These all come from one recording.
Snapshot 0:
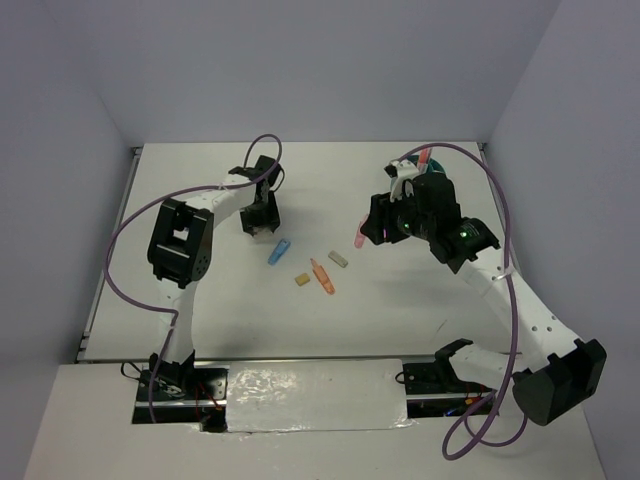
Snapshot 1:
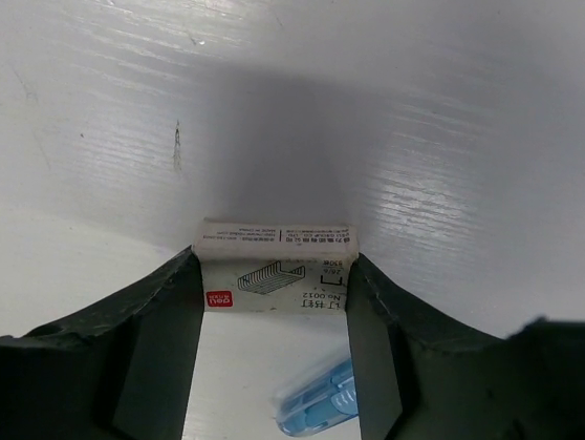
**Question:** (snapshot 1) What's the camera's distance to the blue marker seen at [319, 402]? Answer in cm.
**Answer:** 18.6 cm.

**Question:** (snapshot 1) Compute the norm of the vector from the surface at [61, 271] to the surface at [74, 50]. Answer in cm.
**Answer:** 8.7 cm.

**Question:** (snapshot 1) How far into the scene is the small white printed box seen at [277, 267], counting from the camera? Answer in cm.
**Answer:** 13.6 cm.

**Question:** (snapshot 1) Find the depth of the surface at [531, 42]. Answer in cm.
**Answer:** 10.9 cm.

